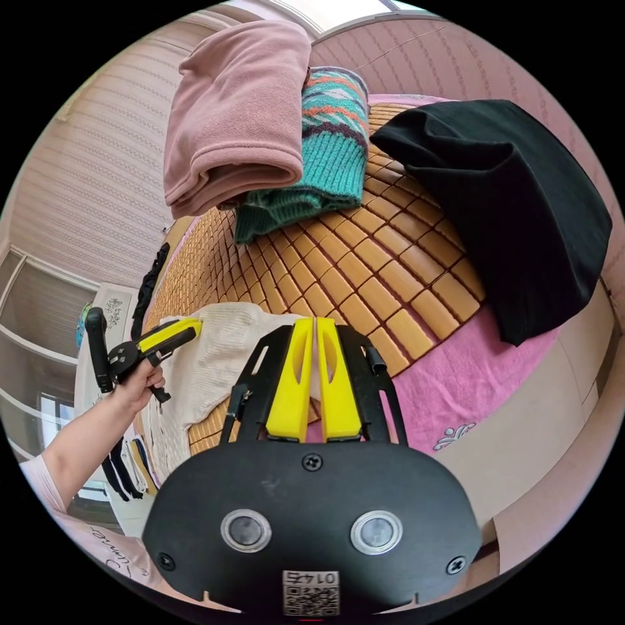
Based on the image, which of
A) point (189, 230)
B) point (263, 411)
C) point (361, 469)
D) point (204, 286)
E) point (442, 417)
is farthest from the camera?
point (189, 230)

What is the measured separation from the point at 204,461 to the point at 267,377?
0.044 meters

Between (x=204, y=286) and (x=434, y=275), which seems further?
(x=204, y=286)

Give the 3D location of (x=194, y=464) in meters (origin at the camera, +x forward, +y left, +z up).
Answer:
(0.039, 0.036, -0.046)

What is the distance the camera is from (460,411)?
0.322 feet

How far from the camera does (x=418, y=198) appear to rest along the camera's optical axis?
14.9 cm

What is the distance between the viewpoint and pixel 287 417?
0.062m

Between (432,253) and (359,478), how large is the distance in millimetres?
165

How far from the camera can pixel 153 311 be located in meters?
0.696

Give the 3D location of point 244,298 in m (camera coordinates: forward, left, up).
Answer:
(0.268, 0.101, 0.030)

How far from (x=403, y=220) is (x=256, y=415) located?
19.9 cm

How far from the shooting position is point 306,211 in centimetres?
20.5

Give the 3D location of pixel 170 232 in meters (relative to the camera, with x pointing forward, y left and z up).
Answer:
(1.011, 1.015, 0.620)

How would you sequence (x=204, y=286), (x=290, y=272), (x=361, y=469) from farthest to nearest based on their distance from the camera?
(x=204, y=286) → (x=290, y=272) → (x=361, y=469)

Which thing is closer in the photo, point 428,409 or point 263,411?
point 263,411

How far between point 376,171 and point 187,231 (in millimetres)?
863

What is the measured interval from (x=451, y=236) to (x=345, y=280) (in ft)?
0.362

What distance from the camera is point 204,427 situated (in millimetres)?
285

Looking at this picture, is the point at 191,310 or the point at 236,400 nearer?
the point at 236,400

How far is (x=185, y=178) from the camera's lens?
0.478 ft

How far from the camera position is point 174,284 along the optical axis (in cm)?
56.2

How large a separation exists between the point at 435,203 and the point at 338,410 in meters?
0.204

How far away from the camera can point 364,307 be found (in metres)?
0.157
